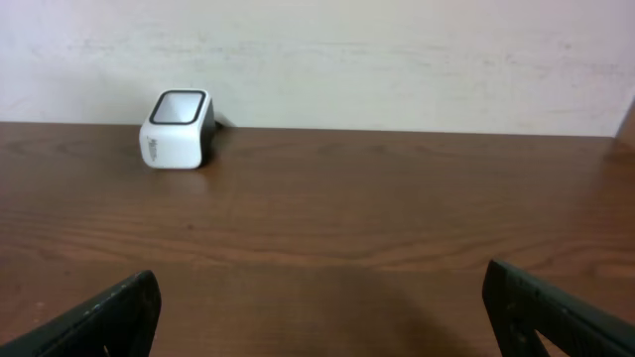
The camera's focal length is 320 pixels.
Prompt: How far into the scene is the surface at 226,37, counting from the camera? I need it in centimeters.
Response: approximately 53 centimeters

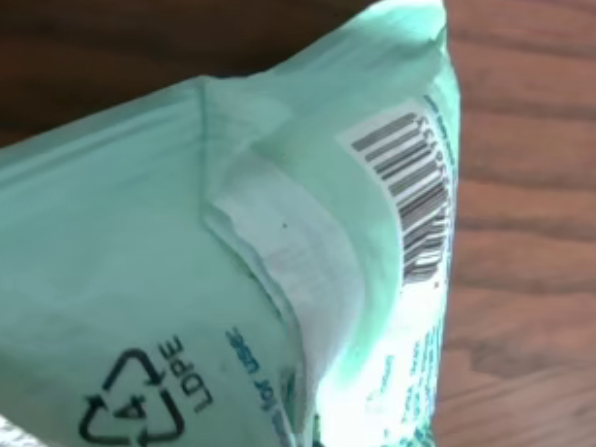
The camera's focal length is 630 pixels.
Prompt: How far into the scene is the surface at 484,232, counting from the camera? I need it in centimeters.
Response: approximately 13 centimeters

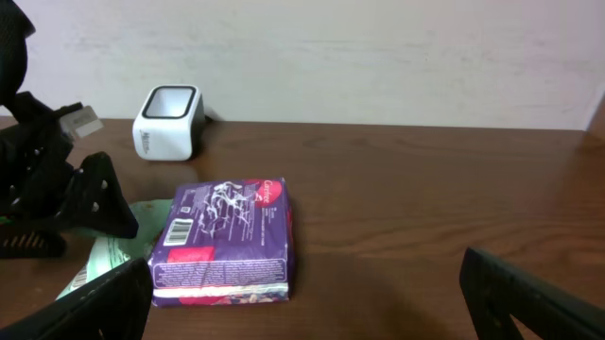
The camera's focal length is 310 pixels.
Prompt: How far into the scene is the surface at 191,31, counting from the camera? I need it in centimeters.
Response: approximately 53 centimeters

